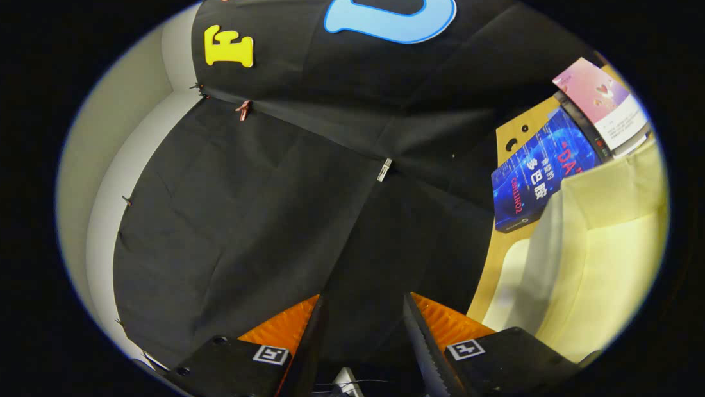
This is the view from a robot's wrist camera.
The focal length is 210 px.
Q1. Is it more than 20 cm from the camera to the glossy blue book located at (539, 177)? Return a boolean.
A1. true

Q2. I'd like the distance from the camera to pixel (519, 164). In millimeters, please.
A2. 360 mm

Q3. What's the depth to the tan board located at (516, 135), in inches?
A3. 18.2 in

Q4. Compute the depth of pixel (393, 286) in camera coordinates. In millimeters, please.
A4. 678 mm

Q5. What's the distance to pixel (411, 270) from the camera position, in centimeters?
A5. 71.2 cm

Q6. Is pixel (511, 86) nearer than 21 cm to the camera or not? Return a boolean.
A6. false

